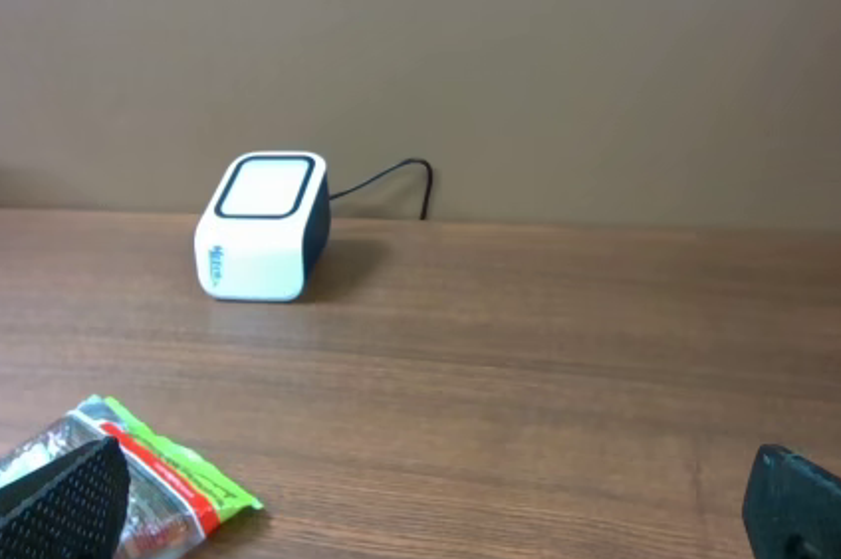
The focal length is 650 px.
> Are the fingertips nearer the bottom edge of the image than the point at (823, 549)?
no
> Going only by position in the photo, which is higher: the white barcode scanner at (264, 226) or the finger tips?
the white barcode scanner at (264, 226)
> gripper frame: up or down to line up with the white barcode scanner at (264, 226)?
down
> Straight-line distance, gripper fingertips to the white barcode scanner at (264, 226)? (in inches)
16.8in
